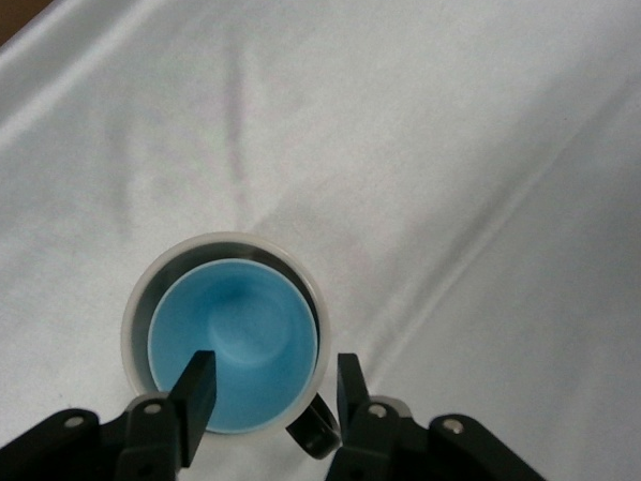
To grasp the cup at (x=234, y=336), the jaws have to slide left.
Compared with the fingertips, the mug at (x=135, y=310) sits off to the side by six centimetres left.
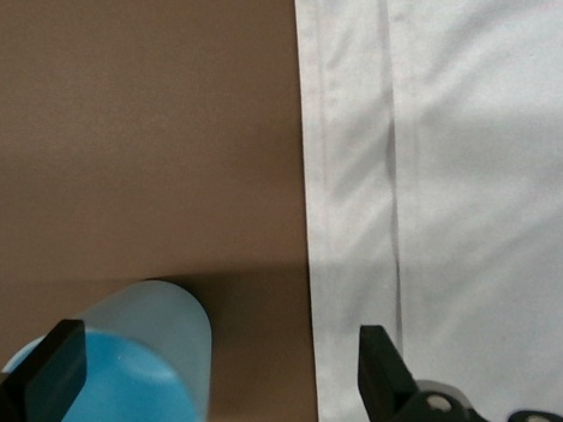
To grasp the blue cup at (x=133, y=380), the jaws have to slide left.
